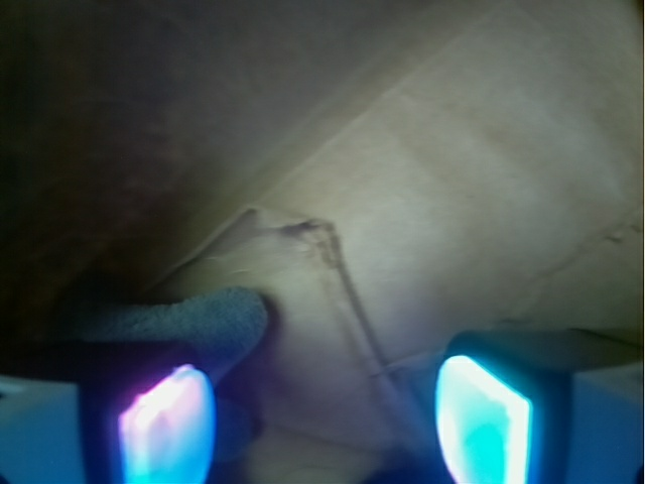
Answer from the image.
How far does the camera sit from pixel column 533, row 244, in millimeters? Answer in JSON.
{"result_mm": 77}
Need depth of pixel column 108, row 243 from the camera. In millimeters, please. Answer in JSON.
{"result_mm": 91}
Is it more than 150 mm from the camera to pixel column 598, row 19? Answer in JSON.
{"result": false}
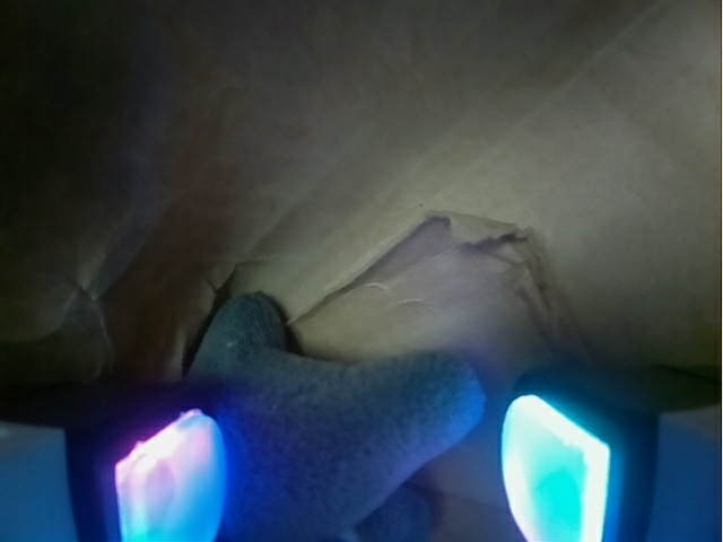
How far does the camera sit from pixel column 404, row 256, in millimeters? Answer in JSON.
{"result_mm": 79}
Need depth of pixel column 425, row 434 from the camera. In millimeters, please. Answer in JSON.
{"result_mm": 68}
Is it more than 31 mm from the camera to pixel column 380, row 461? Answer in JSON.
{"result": true}
